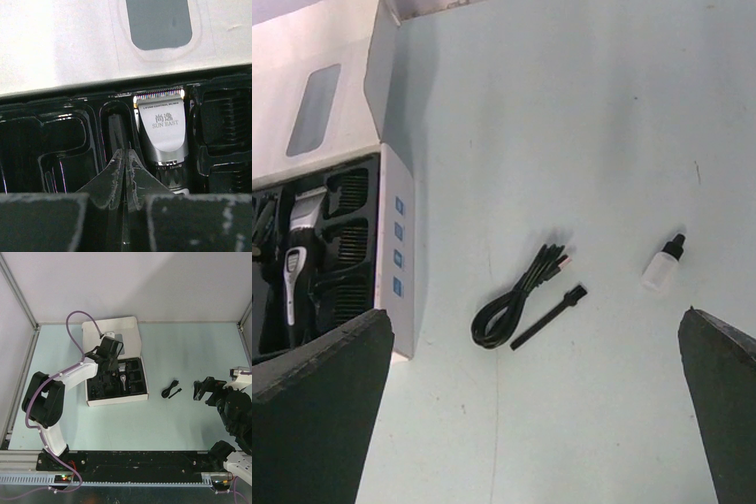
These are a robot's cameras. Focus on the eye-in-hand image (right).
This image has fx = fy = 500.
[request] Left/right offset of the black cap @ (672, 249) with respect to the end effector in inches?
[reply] 4.4 in to the right
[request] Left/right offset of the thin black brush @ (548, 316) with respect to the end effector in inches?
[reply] 0.4 in to the right
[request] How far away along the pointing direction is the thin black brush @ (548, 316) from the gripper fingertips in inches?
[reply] approx. 6.0 in
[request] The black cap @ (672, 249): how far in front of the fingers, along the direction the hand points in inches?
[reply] approx. 7.3 in
